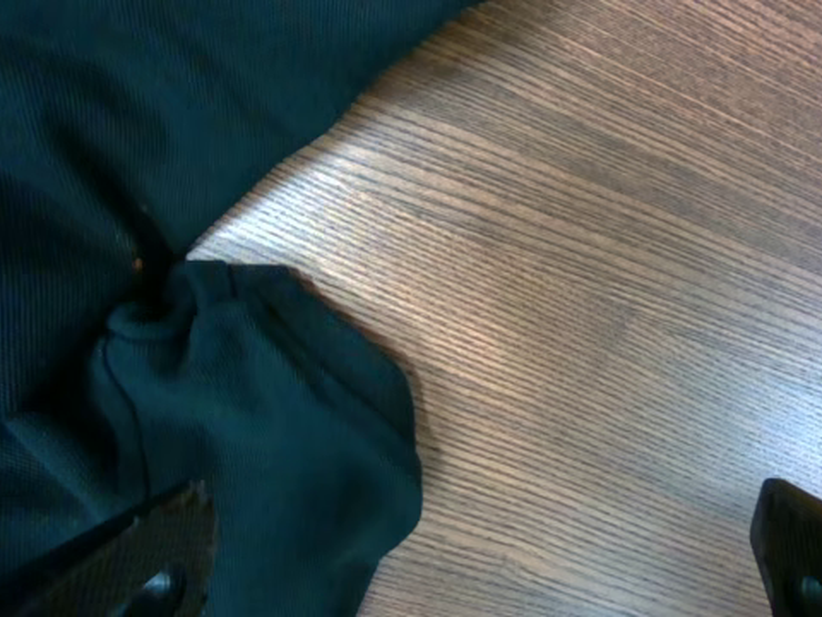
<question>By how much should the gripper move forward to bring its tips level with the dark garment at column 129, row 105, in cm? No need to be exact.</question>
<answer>roughly 7 cm</answer>
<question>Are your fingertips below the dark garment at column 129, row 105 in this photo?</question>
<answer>yes</answer>
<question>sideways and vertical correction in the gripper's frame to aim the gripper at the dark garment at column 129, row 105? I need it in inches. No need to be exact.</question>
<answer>left: 4 in, up: 2 in</answer>
